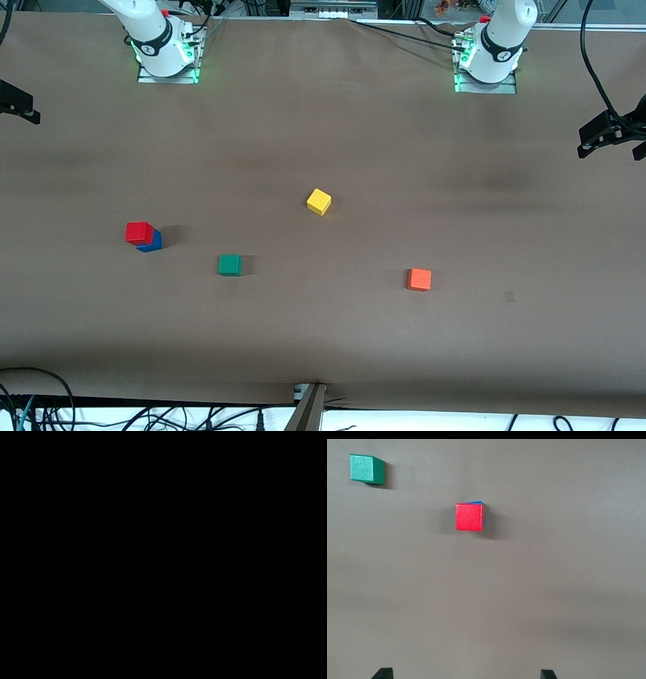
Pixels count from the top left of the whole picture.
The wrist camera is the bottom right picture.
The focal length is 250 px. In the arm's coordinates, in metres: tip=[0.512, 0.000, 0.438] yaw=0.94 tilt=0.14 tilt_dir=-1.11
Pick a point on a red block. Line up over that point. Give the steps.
Red block: at (470, 517)
Spot straight below the gripper: (491, 566)
Offset right in the image ≈ -0.037 m
Offset up in the image ≈ 0.109 m
Image right, in the arm's axes = (cos(yaw), sin(yaw)) = (cos(0.94), sin(0.94)) = (0.590, 0.808)
Image up, in the arm's axes = (-sin(yaw), cos(yaw)) = (-0.808, 0.590)
Move = offset right · image right + offset up · image up = -0.037 · (0.590, 0.808) + 0.109 · (-0.808, 0.590) = (-0.110, 0.034) m
New position = tip + move = (0.512, 0.000) + (-0.110, 0.034) = (0.402, 0.034) m
Length of the move = √((-0.110)² + 0.034²) = 0.115 m
Lined up before moving (within 0.02 m)? 0.115 ≥ 0.02, so no
